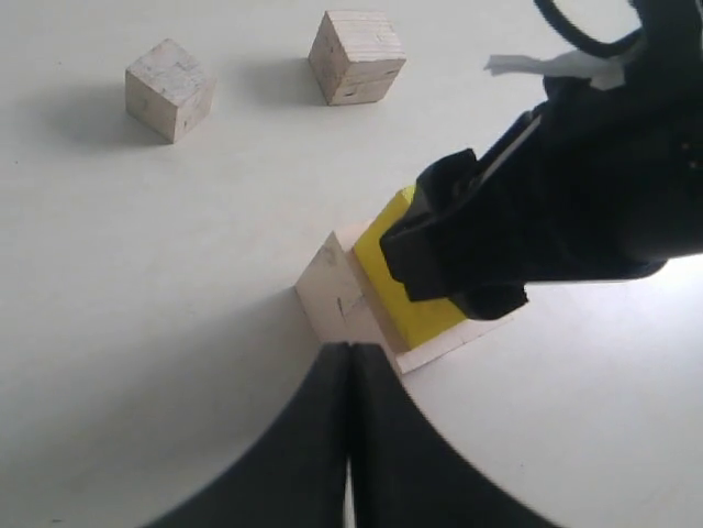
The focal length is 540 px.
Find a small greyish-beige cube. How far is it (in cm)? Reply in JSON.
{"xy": [169, 90], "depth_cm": 33.2}
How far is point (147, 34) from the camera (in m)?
0.39
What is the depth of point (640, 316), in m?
0.44
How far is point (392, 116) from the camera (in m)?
0.44
